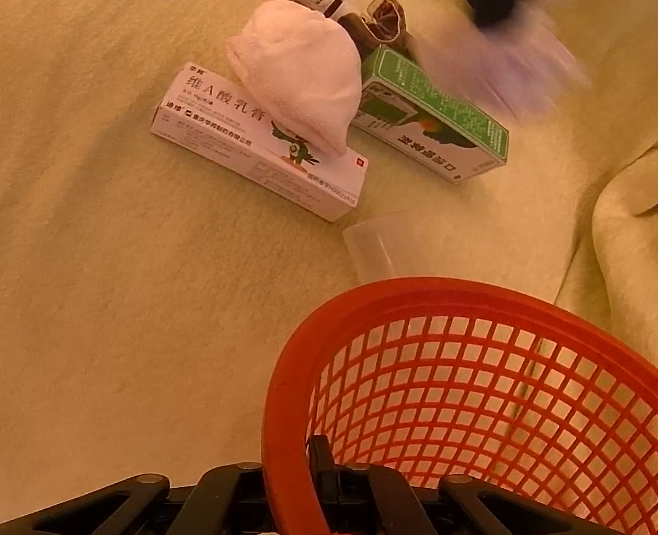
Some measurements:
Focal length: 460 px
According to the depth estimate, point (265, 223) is 0.266 meters from the camera.
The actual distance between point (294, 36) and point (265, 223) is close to 0.114 meters.
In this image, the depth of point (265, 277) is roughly 0.259 meters.
